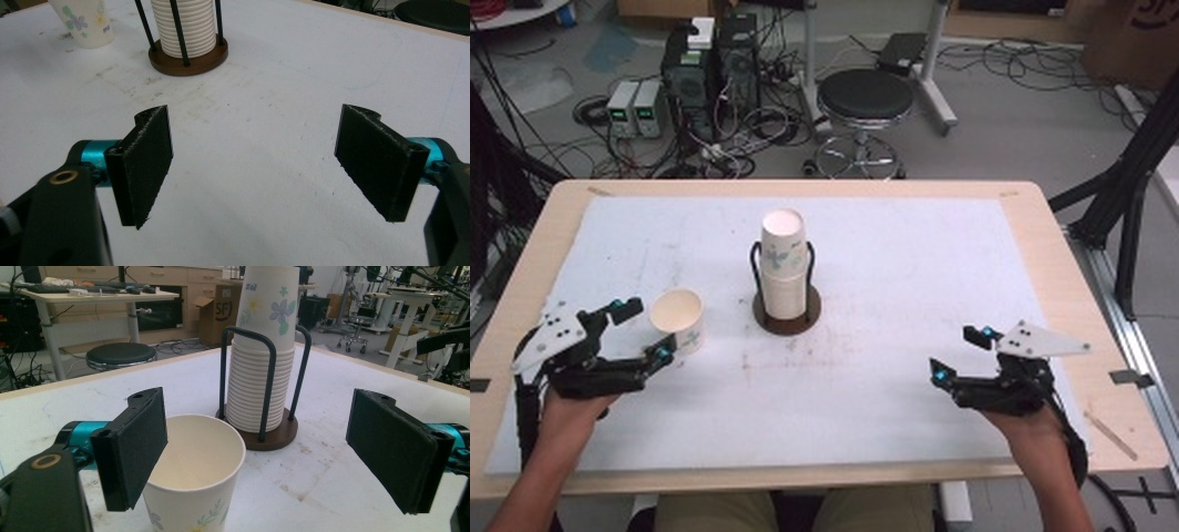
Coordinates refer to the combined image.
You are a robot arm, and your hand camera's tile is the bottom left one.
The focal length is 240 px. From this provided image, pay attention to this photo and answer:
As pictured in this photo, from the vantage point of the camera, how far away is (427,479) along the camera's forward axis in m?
0.07

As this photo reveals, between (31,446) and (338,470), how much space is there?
0.33 meters

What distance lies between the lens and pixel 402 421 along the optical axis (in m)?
0.07

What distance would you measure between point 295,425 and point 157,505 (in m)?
0.21

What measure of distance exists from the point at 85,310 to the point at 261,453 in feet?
6.41

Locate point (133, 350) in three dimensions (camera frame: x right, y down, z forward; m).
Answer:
(-0.497, -0.236, 1.175)

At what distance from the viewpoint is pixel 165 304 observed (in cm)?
261.9

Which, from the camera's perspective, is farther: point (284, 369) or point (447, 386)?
point (447, 386)

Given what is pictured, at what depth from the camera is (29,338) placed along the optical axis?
5.997 feet

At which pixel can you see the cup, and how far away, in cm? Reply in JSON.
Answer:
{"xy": [191, 472], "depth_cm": 18.1}

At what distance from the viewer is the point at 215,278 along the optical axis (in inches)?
111.65

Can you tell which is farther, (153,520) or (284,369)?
(284,369)

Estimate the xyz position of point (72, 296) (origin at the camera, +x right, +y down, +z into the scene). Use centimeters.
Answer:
(-79.0, -49.8, 116.0)

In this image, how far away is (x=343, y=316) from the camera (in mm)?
4386

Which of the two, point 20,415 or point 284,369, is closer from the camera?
point 284,369

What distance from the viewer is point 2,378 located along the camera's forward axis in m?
1.22

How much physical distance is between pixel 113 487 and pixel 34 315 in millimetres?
2384

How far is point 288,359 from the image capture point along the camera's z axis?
26.0 centimetres
